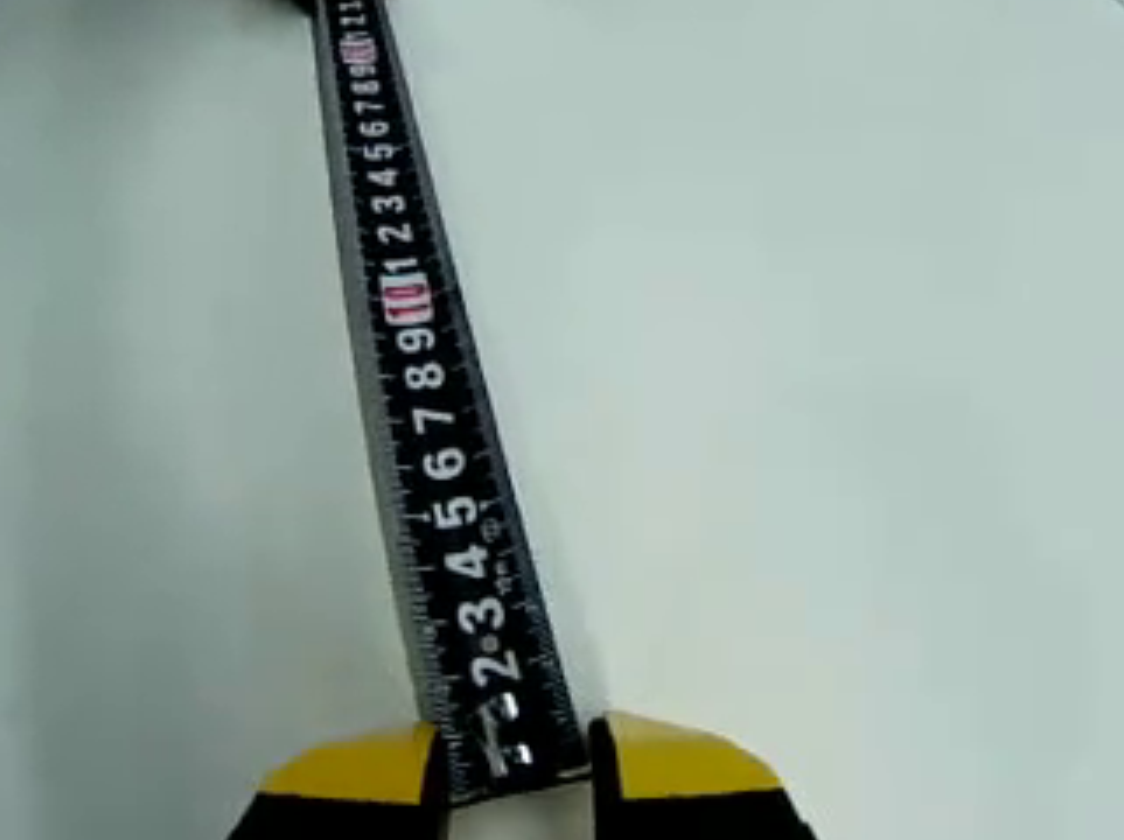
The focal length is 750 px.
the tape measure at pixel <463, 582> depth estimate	5 in
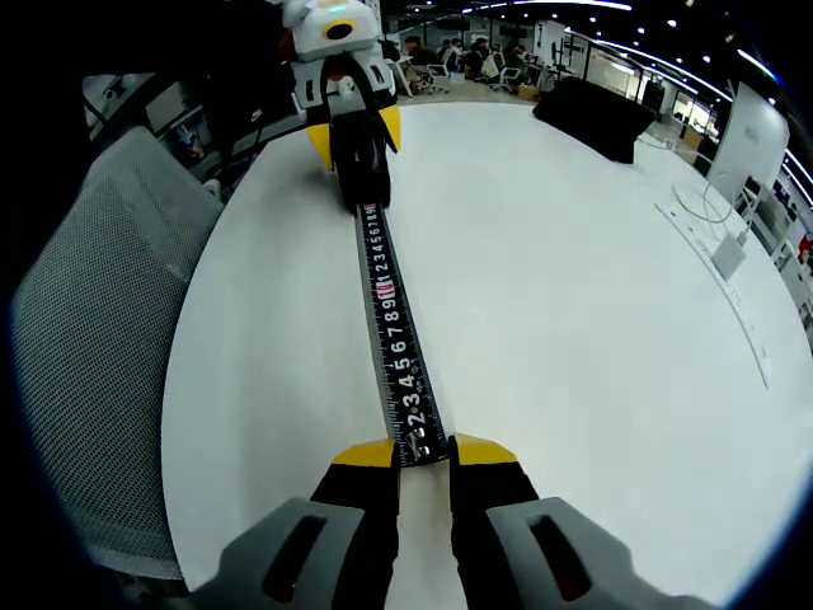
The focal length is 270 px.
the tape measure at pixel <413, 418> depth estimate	5 in
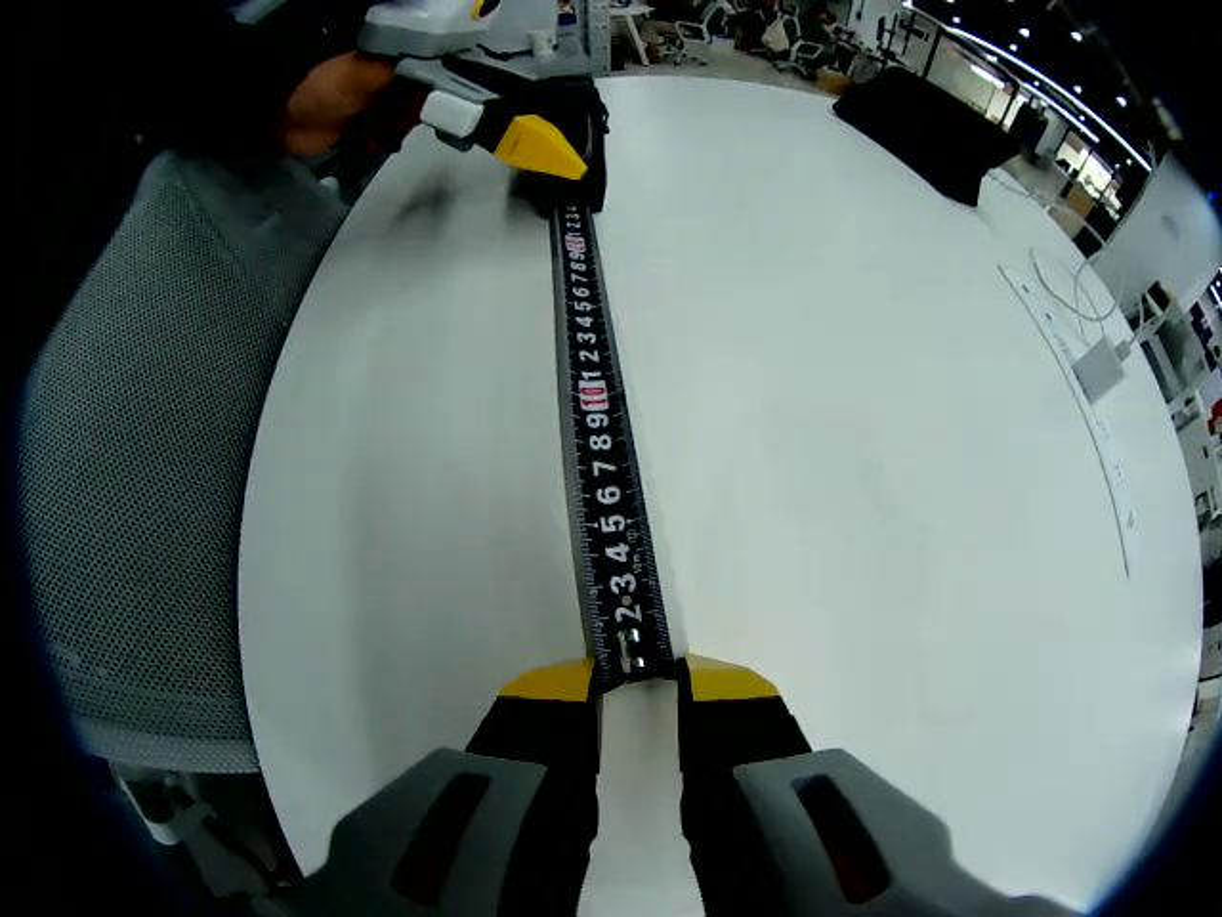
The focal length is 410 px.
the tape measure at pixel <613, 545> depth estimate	5 in
